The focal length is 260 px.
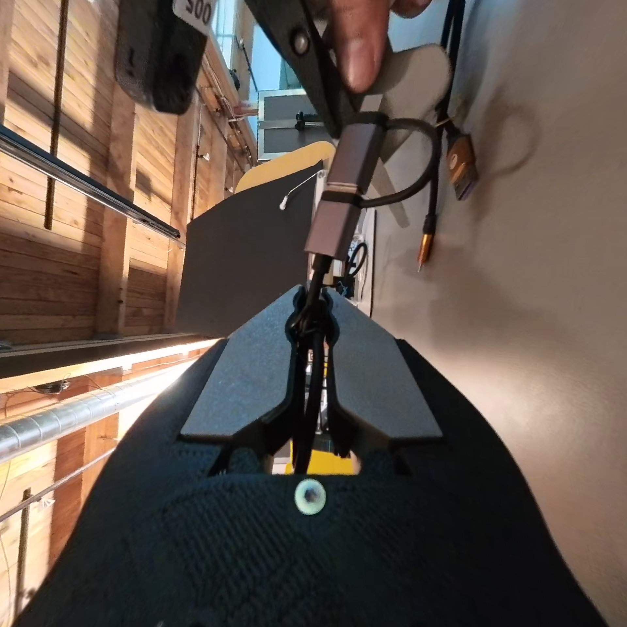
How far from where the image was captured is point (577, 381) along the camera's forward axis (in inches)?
2.86

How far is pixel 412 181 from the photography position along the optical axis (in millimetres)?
239

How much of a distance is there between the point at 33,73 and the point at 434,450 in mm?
3891

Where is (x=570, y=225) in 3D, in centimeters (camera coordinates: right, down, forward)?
(7.6, -2.6, 7.8)

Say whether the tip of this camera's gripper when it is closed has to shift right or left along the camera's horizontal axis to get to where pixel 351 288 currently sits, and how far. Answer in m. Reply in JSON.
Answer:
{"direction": "right", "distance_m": 0.077}

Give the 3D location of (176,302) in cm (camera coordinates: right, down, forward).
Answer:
(-220.0, -17.6, 423.5)

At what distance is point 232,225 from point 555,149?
1.709 feet

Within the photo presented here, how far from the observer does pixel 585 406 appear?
7.1 centimetres

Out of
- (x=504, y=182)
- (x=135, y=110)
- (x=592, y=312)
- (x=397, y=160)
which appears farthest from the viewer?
(x=135, y=110)

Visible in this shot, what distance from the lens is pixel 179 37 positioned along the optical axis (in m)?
0.138

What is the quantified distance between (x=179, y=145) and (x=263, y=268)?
16.900 feet

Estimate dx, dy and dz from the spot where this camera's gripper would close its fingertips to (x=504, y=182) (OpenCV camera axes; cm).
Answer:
(8.0, -4.0, -4.3)

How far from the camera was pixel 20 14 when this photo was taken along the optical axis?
2137 millimetres

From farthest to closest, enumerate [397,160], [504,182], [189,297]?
[189,297] > [397,160] > [504,182]

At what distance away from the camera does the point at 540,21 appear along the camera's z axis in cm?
9.5

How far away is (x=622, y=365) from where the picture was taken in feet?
0.204

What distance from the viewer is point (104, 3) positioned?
9.433 feet

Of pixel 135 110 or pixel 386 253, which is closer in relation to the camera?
pixel 386 253

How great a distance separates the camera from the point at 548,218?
8.6cm

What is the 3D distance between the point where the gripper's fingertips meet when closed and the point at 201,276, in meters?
0.513

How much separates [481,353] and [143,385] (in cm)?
324.0

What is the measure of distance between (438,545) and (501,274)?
0.333 feet

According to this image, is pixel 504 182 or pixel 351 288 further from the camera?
pixel 351 288

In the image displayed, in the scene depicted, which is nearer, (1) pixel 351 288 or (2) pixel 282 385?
(2) pixel 282 385

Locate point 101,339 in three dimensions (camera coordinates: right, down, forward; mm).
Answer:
(-2399, 294, 2980)

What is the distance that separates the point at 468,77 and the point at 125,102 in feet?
14.266

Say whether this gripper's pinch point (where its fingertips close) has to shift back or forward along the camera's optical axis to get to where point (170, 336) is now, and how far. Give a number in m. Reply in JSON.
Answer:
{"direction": "forward", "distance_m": 3.546}
